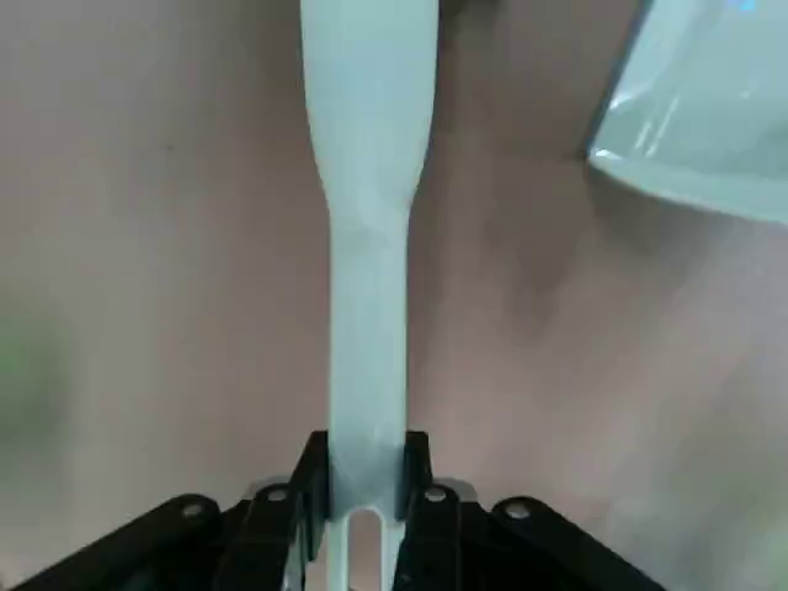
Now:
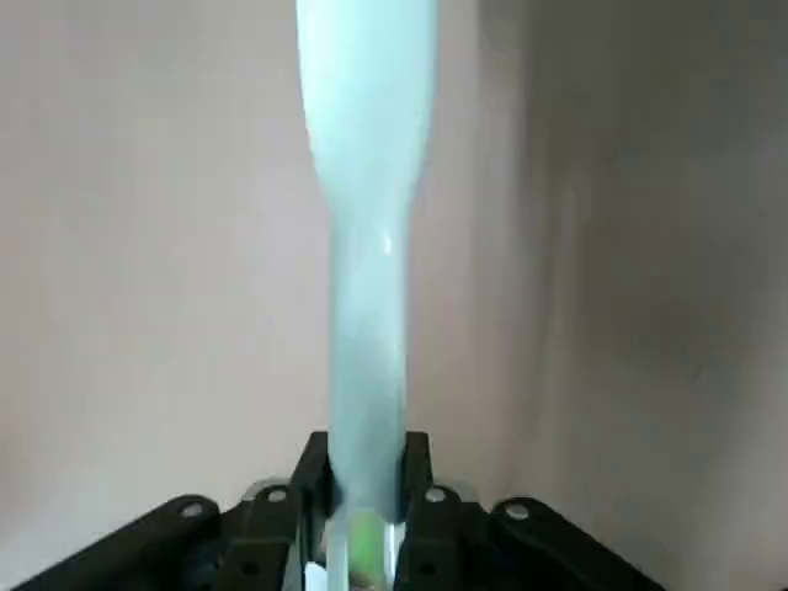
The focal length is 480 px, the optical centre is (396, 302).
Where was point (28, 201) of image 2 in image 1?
out of view
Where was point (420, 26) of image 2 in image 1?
moved
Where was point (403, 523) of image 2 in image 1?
moved
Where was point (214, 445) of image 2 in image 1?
out of view
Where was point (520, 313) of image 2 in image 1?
out of view
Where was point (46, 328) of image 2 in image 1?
out of view
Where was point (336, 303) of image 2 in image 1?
moved
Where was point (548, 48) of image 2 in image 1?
out of view
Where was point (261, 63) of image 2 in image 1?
out of view
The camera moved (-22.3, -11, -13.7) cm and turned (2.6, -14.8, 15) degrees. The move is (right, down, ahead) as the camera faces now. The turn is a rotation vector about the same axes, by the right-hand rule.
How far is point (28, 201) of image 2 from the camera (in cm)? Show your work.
Match in image 1: out of view, so can't triangulate
Depth by eye ≈ 39.3 cm
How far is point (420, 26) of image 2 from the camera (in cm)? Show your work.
Match in image 1: it moved, so can't triangulate
Depth by eye ≈ 13.1 cm
